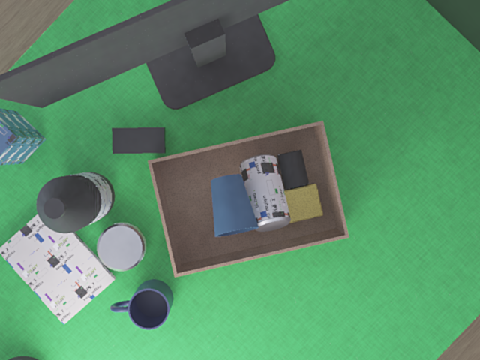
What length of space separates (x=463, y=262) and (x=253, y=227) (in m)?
0.422

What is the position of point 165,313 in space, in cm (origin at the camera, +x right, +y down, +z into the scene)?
(-13.4, 24.0, 147.0)

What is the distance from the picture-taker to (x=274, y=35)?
4.850ft

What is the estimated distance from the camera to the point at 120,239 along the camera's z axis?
145.3 cm

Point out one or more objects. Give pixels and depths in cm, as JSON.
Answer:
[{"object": "can", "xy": [265, 191], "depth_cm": 138.7}, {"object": "cup", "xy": [232, 206], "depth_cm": 134.3}]

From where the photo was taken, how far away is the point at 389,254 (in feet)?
4.906

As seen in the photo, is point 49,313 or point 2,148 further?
point 49,313

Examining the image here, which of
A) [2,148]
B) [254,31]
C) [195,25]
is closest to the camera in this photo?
[195,25]

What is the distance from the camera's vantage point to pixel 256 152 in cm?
148.2

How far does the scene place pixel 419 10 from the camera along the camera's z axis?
148.0 cm

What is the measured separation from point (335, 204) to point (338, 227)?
0.184 feet

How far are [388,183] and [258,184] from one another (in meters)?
0.258

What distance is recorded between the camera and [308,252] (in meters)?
1.493

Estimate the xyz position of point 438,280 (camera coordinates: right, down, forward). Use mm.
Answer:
(363, 185, 1498)

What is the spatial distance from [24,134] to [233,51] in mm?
396

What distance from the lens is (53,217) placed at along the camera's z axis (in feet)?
3.852

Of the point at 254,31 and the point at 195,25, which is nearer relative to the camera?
the point at 195,25

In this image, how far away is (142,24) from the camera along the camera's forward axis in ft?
3.304
